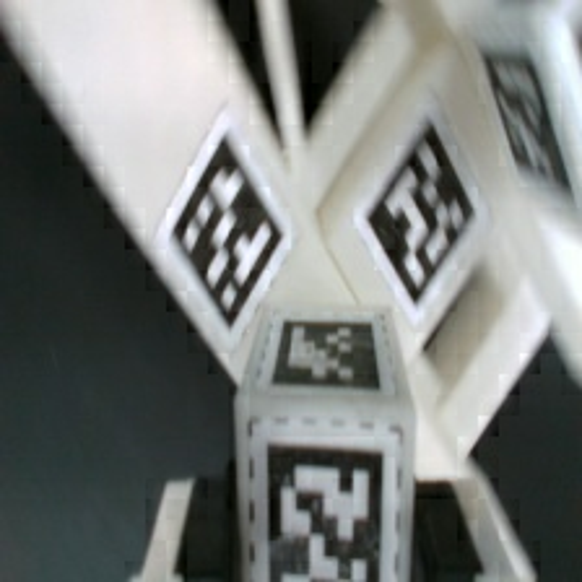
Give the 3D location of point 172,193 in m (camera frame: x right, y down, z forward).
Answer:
(-0.029, -0.013, 0.098)

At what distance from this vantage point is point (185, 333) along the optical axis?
0.213 m

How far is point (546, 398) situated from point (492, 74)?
7.03 inches

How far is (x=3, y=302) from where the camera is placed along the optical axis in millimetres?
204

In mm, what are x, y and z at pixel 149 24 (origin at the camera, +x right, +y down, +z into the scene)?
(-32, -32, 91)

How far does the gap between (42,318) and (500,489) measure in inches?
9.93

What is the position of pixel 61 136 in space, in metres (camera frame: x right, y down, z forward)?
(-0.109, -0.039, 0.191)

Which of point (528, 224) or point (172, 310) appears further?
point (172, 310)

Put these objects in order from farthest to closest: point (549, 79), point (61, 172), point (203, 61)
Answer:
point (61, 172), point (203, 61), point (549, 79)

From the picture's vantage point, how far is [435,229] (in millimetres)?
104

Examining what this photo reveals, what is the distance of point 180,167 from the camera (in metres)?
0.097

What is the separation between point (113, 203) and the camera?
0.199 meters

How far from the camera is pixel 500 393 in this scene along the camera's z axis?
0.195 meters

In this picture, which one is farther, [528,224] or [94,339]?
[94,339]

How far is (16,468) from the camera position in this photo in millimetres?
221

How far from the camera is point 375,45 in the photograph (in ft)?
0.335

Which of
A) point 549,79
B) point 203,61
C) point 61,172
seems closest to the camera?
point 549,79

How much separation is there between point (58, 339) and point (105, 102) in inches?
5.70

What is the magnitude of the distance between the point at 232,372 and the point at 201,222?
0.024m

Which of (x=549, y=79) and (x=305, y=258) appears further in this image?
(x=305, y=258)

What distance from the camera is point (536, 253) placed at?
113 mm

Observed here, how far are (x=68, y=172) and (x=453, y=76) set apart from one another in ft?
0.571
